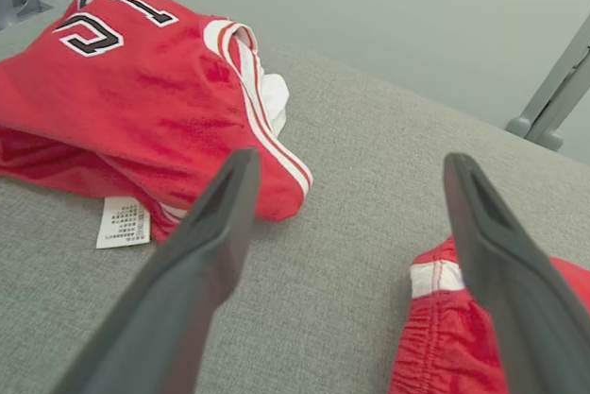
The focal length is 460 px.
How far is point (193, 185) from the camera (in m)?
0.223
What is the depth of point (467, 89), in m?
0.868
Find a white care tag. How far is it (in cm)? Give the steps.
Position in the image: (126, 216)
Opposite edges: (123, 197), (123, 246)
Span in pixels = 246 - 197 = 49 px
Real span ≈ 2.7 cm
Depth = focal length · real span / span in pixels = 460 · 2.7 / 49 = 25.3 cm
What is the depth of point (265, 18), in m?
0.847
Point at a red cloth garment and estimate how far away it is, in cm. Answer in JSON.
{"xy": [109, 115], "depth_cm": 22.0}
